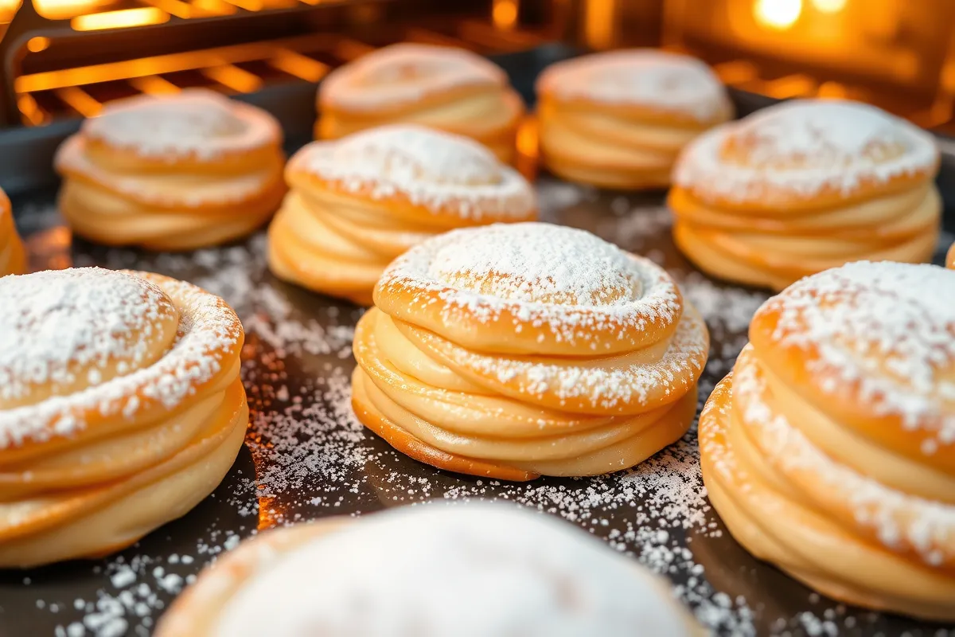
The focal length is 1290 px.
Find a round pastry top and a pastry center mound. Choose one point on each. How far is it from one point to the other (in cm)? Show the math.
Round pastry top: at (533, 288), depth ≈ 33.0 cm
Pastry center mound: at (539, 266), depth ≈ 33.4 cm
Gap in the image plane ≈ 0.6 cm
Depth gap = 33.4 - 33.0 = 0.4 cm
Total distance = sqrt(gap in the image plane^2 + depth gap^2) = sqrt(0.6^2 + 0.4^2) = 0.7 cm
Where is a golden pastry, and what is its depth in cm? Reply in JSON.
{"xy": [526, 355], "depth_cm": 32.2}
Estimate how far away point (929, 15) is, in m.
0.48
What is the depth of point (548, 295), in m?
0.33
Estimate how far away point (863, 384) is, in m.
0.28
